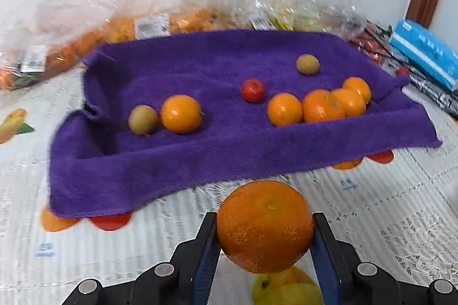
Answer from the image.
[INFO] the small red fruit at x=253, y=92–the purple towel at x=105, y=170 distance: 15.6 centimeters.
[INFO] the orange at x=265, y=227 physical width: 3.7 centimeters.
